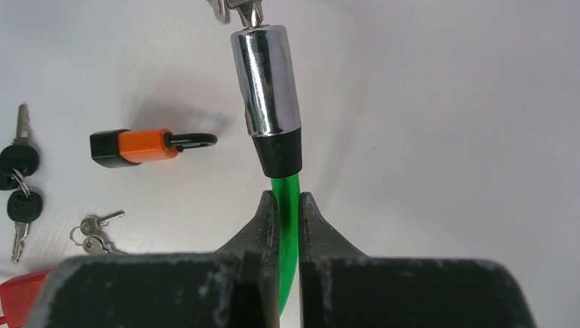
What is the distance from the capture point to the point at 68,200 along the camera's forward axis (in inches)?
9.10

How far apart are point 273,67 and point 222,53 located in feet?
0.439

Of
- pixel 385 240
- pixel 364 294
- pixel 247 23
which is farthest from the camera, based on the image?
pixel 385 240

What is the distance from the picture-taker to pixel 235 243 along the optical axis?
0.293ft

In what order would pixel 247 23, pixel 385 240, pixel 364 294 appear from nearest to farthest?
pixel 364 294 → pixel 247 23 → pixel 385 240

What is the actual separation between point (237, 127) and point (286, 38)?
11.9 centimetres

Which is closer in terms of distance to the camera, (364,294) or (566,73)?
(364,294)

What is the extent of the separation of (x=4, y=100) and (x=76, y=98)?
0.055m

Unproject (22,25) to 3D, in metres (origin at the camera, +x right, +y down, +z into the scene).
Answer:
(-0.202, -0.105, 0.235)

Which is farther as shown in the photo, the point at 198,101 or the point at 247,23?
the point at 198,101

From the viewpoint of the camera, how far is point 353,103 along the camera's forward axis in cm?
23.2

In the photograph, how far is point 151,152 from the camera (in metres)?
0.192

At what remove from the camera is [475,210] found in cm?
23.0

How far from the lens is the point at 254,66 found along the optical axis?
11.6 centimetres

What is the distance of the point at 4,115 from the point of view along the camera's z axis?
9.18 inches

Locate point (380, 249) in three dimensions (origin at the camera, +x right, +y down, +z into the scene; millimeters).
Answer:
(67, 63, 229)

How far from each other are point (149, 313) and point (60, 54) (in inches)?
10.88

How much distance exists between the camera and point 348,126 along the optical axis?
0.232 metres

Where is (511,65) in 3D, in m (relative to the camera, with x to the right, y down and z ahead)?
(0.168, -0.075, 0.233)

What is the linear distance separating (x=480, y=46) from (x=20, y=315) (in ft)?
0.932

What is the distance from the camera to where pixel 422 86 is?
23.2cm

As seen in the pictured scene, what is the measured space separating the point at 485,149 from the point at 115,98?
10.98 inches

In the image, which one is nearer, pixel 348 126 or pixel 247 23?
pixel 247 23
